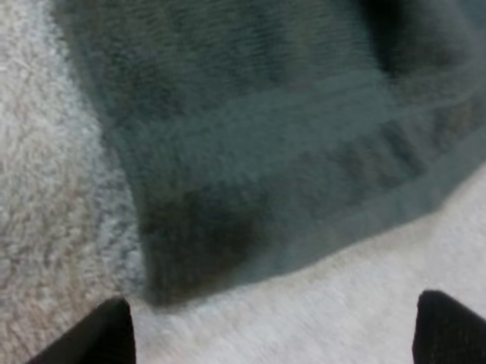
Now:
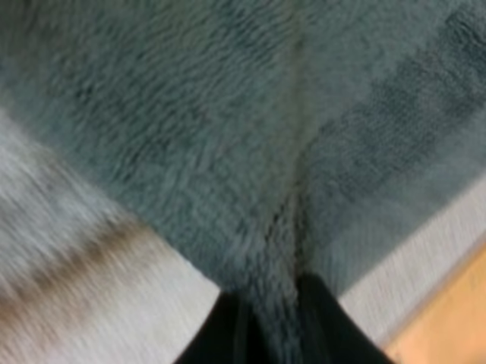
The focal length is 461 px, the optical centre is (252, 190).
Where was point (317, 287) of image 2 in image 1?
on the gripper
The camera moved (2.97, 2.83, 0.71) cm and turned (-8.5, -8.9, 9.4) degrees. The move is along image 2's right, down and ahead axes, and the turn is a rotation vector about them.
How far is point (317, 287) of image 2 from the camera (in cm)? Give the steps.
Same point in image 1: it moves with the camera, so can't triangulate
Estimated depth ~ 7.3 cm
